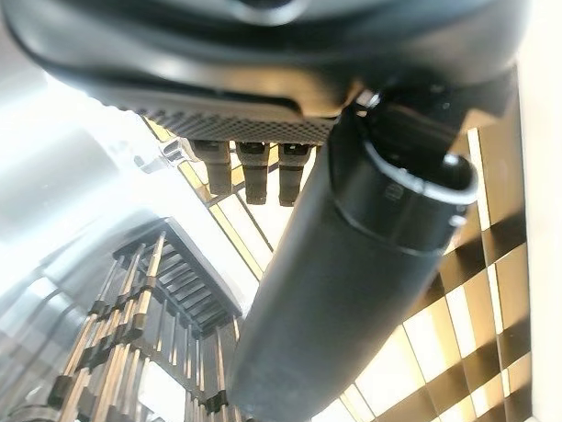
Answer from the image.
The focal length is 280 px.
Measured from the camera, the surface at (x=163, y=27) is 4.5 cm away.
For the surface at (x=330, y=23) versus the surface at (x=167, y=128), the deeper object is the surface at (x=167, y=128).
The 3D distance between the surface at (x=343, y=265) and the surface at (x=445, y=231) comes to 2.2 cm.
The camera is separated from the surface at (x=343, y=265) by 6.1 cm.
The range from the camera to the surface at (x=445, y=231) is 5.4 cm.
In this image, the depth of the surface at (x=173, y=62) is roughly 5.1 cm.
